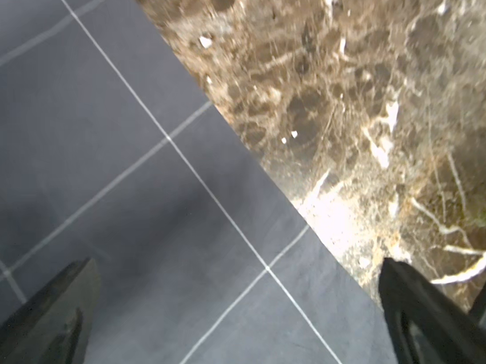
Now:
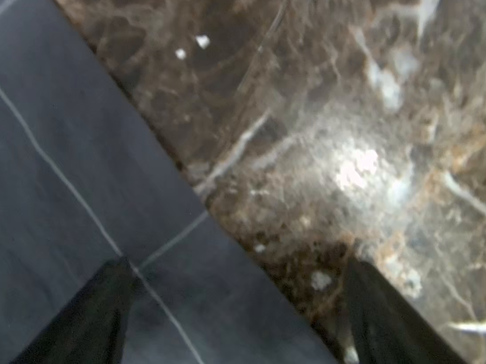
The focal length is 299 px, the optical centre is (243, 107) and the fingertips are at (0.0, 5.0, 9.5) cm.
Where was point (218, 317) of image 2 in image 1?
[317, 289]
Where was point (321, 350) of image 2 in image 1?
[370, 304]
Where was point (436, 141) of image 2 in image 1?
[406, 182]
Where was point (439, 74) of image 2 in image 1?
[402, 149]
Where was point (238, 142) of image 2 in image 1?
[316, 186]
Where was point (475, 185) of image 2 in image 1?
[426, 203]
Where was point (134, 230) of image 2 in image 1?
[271, 243]
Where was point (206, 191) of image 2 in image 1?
[302, 214]
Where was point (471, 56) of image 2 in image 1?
[414, 141]
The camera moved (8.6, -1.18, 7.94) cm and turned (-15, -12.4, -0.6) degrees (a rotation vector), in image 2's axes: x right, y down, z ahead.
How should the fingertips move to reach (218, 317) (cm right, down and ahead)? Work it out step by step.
Match in image 1: (317, 289)
Lens distortion: small
With the camera's turn undone = (317, 289) rotated by (15, 12.4, 0.6) degrees = (376, 205)
Disparity in x = 376 - 218 = 158 px
Pixels from centre = 376 - 243 = 133 px
Depth = (focal length * move right - pixels from centre * move ahead) / disparity = (299 * 8.6 - 133 * 7.94) / 158 = (2571.4 - 1056.02) / 158 = 1515.38 / 158 = 9.6 cm
Right of the camera ~ -0.8 cm
Down from the camera ~ 6.3 cm
Offset = (right, down, depth) - fingertips = (-0.8, 6.3, 9.6) - (0.0, 5.0, 9.5) = (-0.8, 1.3, 0.1) cm
Between the fingers? maybe
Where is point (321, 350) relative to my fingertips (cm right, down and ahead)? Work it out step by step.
Match in image 1: (370, 304)
Lens distortion: small
With the camera's turn undone = (370, 304) rotated by (15, 12.4, 0.6) degrees = (430, 223)
Disparity in y = 223 - 350 = -127 px
Pixels from centre = 223 - 107 = 116 px
Depth = (focal length * move down - pixels from centre * move ahead) / disparity = (299 * (-1.18) - 116 * 7.94) / (-127) = (-352.82 - 921.04) / (-127) = -1273.86 / (-127) = 10.0 cm
Right of the camera ~ 2.6 cm
Down from the camera ~ 7.6 cm
Offset = (right, down, depth) - fingertips = (2.6, 7.6, 10.0) - (0.0, 5.0, 9.5) = (2.6, 2.6, 0.5) cm
Between the fingers? no
